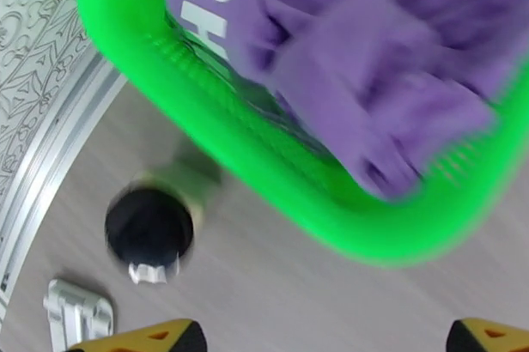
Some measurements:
the small dark-topped cylinder @ (148, 230) left/right from fingers	Left by 7.4 cm
the small dark-topped cylinder @ (148, 230) z-depth	14.3 cm
